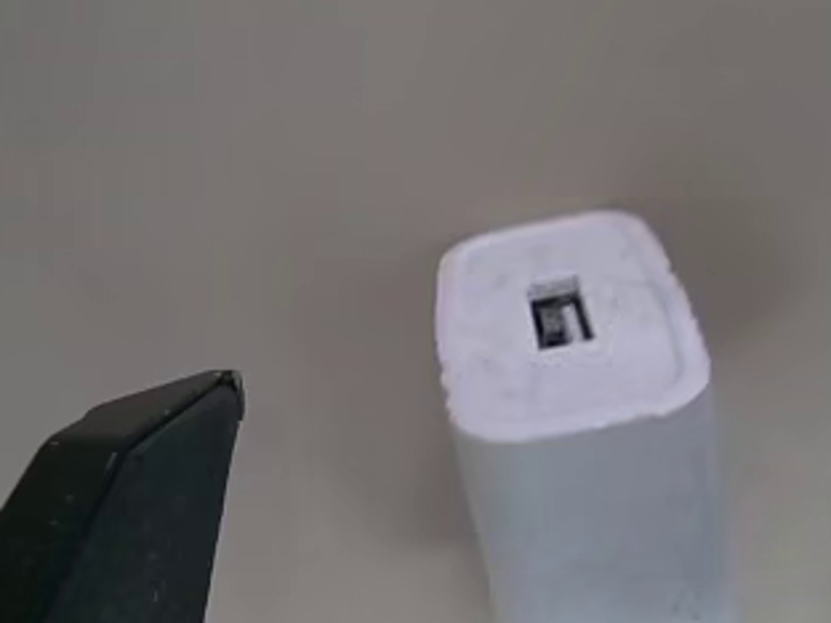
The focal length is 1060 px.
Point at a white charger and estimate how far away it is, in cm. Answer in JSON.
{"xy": [589, 499], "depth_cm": 9.5}
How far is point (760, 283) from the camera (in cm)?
12.1
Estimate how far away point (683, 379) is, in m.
0.093
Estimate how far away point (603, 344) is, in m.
0.097
